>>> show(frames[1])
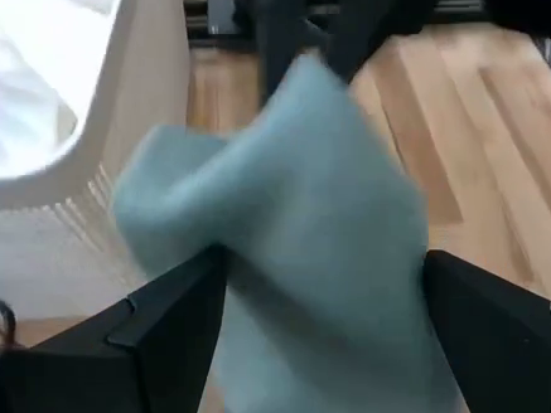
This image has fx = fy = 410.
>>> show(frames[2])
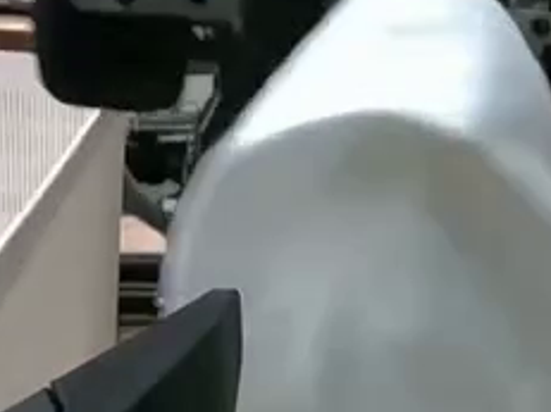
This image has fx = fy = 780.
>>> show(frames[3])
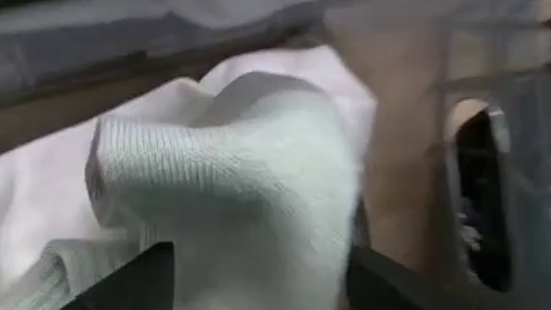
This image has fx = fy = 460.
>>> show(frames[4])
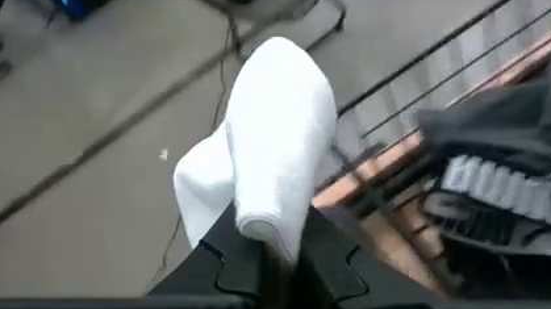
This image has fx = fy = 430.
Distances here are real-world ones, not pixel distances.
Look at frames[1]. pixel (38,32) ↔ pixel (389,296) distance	349 mm
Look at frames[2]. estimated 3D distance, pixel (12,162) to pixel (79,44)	377 mm
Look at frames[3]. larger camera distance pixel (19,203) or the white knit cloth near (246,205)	pixel (19,203)
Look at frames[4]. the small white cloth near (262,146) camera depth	86 mm
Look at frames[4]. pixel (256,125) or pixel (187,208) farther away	pixel (187,208)
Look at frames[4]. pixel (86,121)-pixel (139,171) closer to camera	pixel (139,171)
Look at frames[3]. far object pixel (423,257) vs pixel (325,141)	pixel (423,257)
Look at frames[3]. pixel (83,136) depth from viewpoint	146 mm
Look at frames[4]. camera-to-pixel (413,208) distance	378 mm
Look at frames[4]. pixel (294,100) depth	93 mm
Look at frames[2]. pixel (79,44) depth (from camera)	226 mm
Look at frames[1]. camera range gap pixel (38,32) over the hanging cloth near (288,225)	226 mm
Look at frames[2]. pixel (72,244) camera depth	421 mm
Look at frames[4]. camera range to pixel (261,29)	1895 mm
